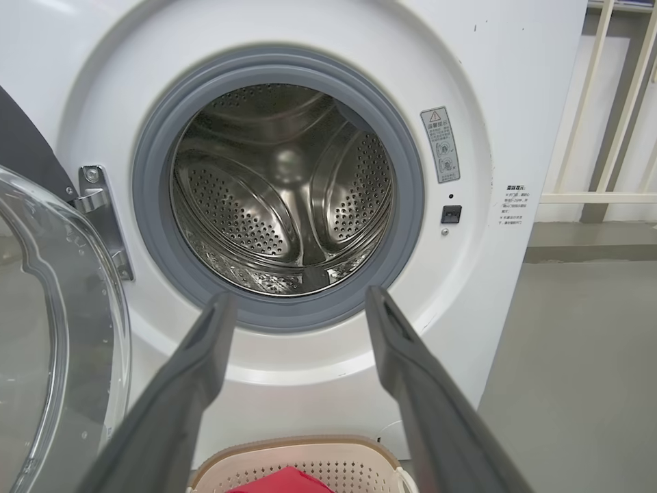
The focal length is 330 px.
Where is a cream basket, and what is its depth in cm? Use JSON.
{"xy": [297, 459], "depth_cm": 45.7}
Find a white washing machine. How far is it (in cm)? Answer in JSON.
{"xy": [523, 103], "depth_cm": 31.7}
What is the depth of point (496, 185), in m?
0.350
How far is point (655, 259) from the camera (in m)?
1.157
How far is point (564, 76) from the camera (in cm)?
31.0
